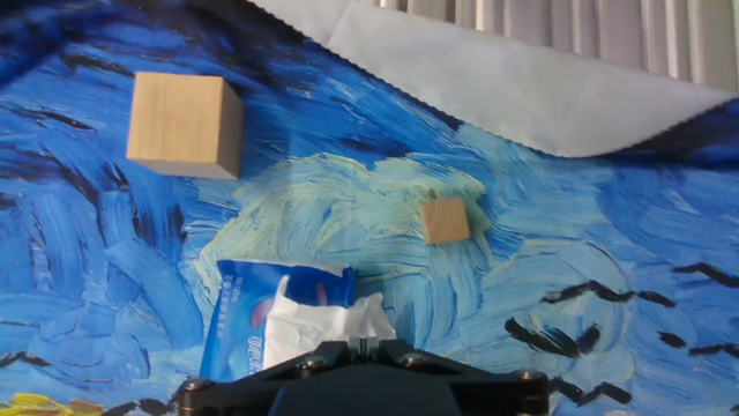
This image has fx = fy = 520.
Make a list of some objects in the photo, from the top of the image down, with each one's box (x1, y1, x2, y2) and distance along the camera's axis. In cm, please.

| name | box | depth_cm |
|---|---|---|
| small wooden cube | [127, 73, 244, 179] | 34.3 |
| small wooden cube | [420, 198, 470, 245] | 36.6 |
| blue tissue packet | [200, 260, 356, 382] | 33.1 |

